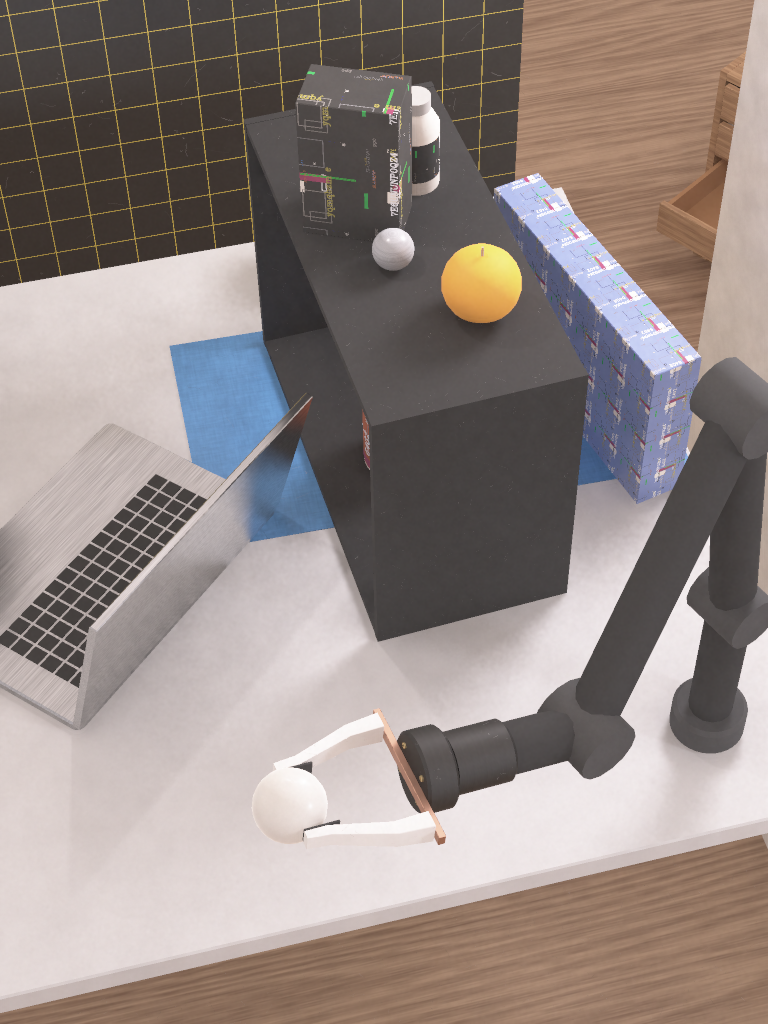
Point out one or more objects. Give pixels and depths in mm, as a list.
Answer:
- laptop (109,546): 1928 mm

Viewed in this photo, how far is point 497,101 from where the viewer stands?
8.077 ft

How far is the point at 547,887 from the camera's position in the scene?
271.9 centimetres

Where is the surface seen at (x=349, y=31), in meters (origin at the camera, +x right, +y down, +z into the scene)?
(-0.043, -0.603, 2.320)

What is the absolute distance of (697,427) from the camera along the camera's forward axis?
2.690 m

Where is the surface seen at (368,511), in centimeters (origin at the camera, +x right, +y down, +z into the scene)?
(-1.6, -0.1, 195.9)

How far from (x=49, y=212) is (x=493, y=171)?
0.609 m

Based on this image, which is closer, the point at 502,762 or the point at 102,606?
the point at 502,762

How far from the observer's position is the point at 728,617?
161.6 centimetres

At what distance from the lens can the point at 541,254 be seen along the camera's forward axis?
196.0cm

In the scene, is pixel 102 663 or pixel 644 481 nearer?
pixel 102 663

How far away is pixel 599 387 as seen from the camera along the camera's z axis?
76.74 inches

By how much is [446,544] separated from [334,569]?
0.187 meters

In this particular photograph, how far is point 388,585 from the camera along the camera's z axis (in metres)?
1.795

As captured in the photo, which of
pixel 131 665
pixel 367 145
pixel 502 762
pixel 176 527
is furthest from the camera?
pixel 176 527

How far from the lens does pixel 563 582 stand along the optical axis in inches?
74.04

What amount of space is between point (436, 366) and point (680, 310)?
1926mm

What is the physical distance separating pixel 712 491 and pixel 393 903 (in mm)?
514
